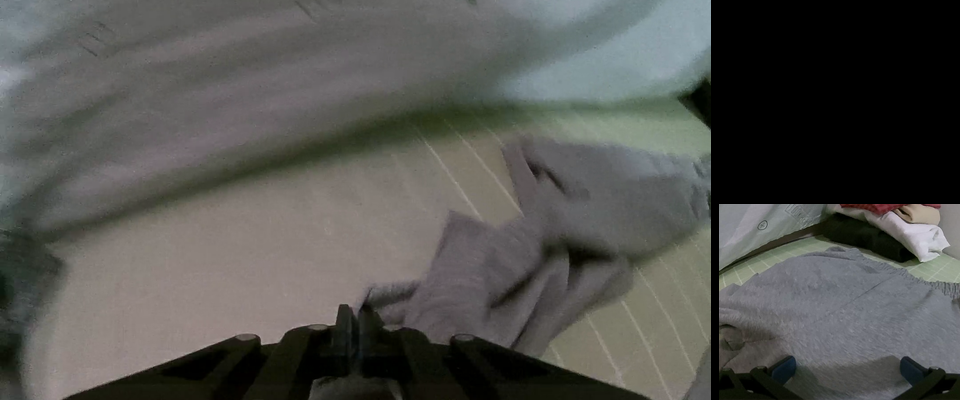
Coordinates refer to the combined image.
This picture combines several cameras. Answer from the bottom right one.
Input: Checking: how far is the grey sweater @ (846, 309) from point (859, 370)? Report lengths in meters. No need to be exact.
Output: 0.08 metres
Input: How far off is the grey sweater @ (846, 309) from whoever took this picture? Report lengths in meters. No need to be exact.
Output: 0.19 metres
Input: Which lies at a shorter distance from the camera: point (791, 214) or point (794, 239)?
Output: point (791, 214)
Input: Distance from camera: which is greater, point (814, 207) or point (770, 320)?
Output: point (814, 207)
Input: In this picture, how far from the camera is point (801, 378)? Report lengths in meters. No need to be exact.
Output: 0.13 metres
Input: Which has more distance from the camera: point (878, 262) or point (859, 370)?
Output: point (878, 262)
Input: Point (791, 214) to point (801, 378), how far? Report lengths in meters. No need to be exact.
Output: 0.42 metres
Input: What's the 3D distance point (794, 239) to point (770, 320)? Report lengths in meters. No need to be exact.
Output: 0.41 metres
